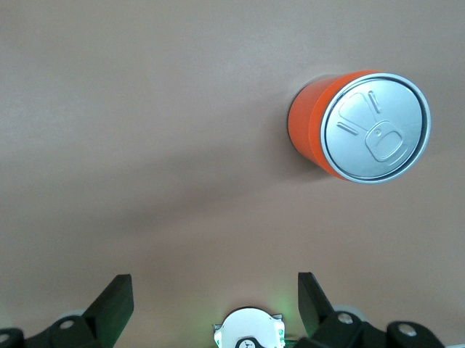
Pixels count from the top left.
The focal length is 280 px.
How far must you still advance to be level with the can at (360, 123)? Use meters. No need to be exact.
0.26 m
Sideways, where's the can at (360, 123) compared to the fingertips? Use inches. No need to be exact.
8 in right
